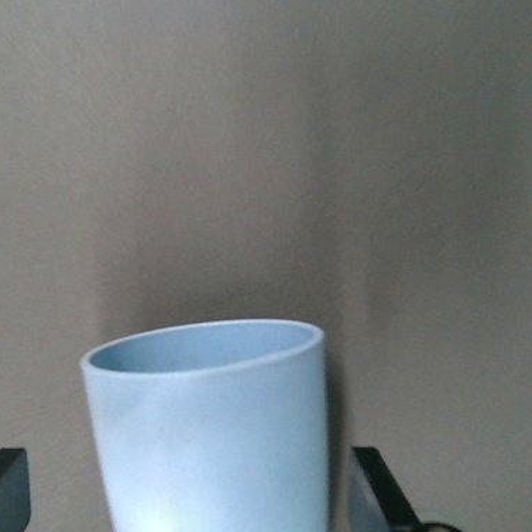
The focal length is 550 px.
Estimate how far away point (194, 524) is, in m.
0.156
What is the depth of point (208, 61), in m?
0.228
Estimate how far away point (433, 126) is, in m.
0.226
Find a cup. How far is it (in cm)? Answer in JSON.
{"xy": [208, 412], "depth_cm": 15.3}
